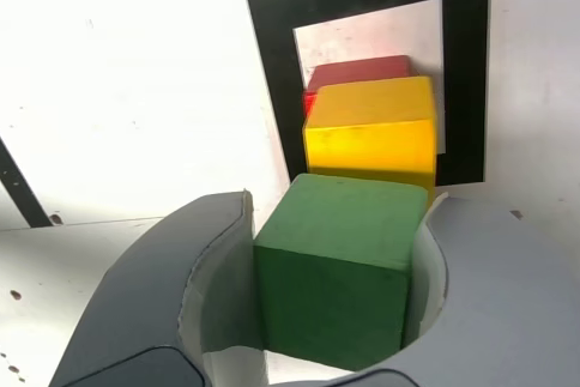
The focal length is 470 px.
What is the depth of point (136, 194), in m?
0.28
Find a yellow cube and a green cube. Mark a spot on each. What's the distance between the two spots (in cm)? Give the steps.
Yellow cube: at (370, 131), depth ≈ 14.1 cm
Green cube: at (333, 248), depth ≈ 11.0 cm
Difference in the image plane ≈ 3.9 cm
Depth difference = 14.1 - 11.0 = 3.1 cm
Total distance = sqrt(difference in the image plane^2 + depth difference^2) = sqrt(3.9^2 + 3.1^2) = 5.0 cm
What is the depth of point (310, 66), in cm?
21.6
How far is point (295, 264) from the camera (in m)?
0.11
